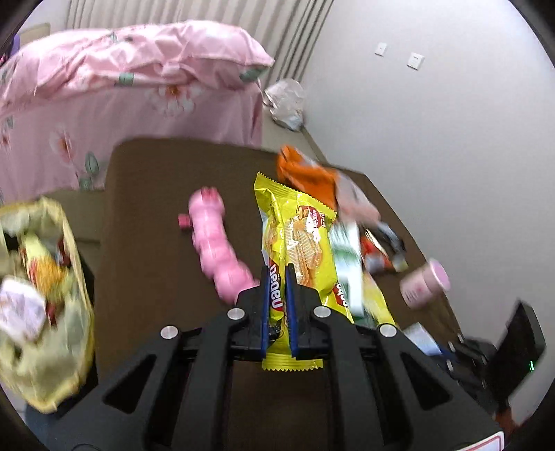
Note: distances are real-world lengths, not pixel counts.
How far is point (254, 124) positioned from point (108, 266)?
1.378 feet

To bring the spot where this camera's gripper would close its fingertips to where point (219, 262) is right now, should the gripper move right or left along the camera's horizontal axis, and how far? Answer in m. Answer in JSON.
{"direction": "left", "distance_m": 0.047}

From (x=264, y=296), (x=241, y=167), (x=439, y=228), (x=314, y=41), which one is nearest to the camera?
(x=264, y=296)

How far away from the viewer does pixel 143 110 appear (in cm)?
32.3

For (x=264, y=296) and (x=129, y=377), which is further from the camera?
(x=264, y=296)

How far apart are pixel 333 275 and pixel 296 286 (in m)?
0.027

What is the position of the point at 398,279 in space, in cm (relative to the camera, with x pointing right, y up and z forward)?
(19.7, -9.3, 29.1)

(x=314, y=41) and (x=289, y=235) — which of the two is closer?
(x=289, y=235)

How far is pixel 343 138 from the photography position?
1.281 metres

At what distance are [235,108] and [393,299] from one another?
0.439 meters

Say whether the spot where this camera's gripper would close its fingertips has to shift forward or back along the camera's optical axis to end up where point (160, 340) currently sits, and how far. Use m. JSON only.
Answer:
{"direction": "back", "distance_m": 0.073}

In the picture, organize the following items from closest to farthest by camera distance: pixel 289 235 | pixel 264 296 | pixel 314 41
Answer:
pixel 264 296 < pixel 289 235 < pixel 314 41

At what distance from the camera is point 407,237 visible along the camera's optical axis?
1.302 ft

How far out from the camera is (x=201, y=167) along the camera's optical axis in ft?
0.942

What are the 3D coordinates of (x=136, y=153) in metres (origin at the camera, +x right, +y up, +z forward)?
(-0.204, 0.100, 0.253)

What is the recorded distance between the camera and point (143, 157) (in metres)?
0.254

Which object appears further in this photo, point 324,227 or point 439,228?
point 439,228

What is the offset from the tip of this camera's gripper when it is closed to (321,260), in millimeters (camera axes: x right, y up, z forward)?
(25, 14, -18)

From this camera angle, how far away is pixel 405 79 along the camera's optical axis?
2.429 ft

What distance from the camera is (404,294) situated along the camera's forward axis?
0.876 ft

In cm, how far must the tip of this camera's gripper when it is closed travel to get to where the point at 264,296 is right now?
4.2

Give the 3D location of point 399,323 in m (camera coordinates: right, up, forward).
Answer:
(0.170, -0.139, 0.231)

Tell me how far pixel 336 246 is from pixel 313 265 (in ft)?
0.390

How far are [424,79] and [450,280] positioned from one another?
89.0 cm

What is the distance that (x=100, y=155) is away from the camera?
35.1 cm

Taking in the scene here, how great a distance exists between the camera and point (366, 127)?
3.517ft

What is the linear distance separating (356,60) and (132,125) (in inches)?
56.44
